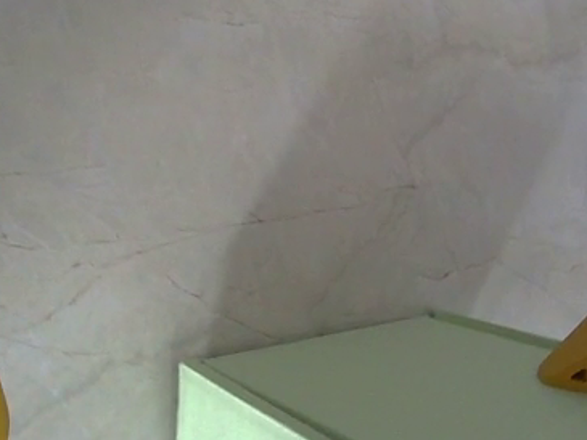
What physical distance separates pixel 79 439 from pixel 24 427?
0.75 inches

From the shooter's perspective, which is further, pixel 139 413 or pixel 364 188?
pixel 364 188

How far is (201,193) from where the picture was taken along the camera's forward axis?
9.50 inches

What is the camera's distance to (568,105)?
417 mm

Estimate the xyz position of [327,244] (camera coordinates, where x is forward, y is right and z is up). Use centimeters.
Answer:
(28.3, 1.5, -1.1)

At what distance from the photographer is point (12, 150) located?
0.20 metres

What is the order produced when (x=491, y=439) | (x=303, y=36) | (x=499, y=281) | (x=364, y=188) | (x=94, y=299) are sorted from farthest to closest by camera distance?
(x=499, y=281), (x=364, y=188), (x=303, y=36), (x=94, y=299), (x=491, y=439)

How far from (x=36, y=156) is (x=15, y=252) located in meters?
0.03

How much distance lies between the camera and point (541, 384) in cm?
23.8

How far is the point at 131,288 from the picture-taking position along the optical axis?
22.5 centimetres

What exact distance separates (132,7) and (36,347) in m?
0.12

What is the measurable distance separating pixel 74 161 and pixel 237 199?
6.7 cm

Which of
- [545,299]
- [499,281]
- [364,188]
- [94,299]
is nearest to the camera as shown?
[94,299]

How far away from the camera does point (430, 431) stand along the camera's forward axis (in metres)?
0.19

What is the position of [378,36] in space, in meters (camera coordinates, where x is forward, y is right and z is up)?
(0.299, 0.041, 0.089)

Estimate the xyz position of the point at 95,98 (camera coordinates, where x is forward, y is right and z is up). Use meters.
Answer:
(0.213, -0.067, 0.042)

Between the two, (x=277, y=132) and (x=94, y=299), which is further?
(x=277, y=132)

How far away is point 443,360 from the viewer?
0.851 ft

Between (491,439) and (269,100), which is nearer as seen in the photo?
(491,439)

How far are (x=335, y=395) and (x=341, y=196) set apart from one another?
0.328ft

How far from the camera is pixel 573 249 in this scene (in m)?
0.42

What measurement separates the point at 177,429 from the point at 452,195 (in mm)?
186

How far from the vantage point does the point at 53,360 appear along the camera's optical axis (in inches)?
8.26
